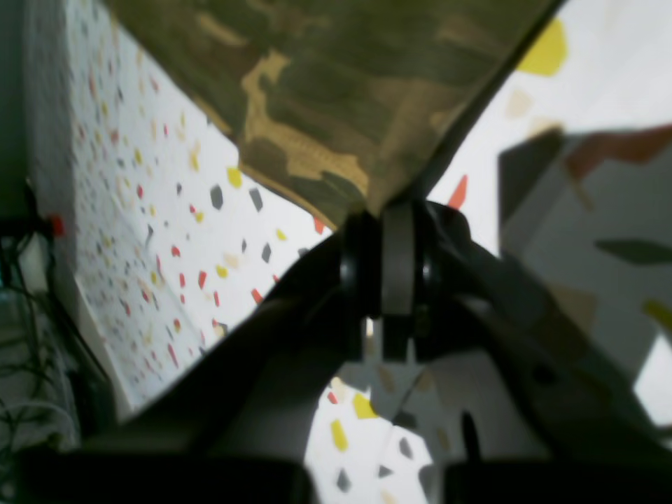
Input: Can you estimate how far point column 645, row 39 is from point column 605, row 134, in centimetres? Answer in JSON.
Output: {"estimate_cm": 2.0}
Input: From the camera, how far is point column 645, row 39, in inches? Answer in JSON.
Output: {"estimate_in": 2.8}
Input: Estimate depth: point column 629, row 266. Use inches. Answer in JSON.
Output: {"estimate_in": 3.3}
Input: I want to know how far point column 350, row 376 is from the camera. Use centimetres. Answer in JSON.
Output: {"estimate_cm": 16.8}
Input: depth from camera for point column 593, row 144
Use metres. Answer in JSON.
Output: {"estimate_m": 0.083}
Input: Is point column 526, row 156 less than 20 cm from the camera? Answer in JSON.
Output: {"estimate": true}
